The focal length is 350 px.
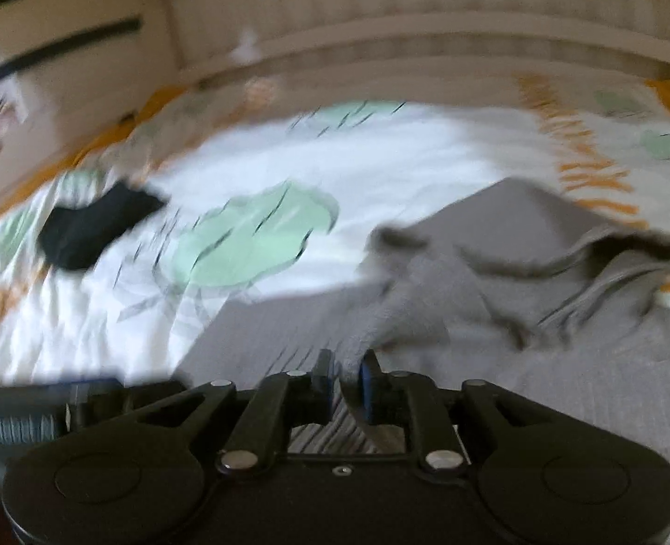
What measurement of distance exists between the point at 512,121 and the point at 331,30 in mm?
681

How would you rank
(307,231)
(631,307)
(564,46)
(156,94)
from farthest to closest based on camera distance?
(156,94) → (564,46) → (307,231) → (631,307)

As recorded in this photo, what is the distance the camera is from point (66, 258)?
44.8cm

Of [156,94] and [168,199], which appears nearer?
[168,199]

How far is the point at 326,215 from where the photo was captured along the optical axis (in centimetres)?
41.2

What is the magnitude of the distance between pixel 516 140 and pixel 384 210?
0.873 ft

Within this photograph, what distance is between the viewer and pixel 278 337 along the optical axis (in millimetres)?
225

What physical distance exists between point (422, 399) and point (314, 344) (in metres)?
0.141

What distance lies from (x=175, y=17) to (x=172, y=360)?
4.589 ft

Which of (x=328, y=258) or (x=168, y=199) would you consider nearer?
(x=328, y=258)

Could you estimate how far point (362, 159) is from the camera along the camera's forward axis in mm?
513

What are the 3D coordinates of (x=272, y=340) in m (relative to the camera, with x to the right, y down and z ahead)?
(-0.041, 0.044, 0.224)

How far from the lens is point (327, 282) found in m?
0.317

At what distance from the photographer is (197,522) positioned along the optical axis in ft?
0.131

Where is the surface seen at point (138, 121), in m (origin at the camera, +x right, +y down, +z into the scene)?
(-0.673, -0.516, 0.979)

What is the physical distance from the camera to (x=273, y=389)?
8.6 cm

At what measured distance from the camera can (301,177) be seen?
1.689ft

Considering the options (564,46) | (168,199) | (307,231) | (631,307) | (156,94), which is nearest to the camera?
(631,307)

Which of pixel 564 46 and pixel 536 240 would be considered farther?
pixel 564 46

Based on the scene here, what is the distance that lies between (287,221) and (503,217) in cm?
25.0

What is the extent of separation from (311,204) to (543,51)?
0.871m

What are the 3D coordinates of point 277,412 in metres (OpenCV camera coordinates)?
(-0.013, 0.031, 0.073)

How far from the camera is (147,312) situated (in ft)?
1.112
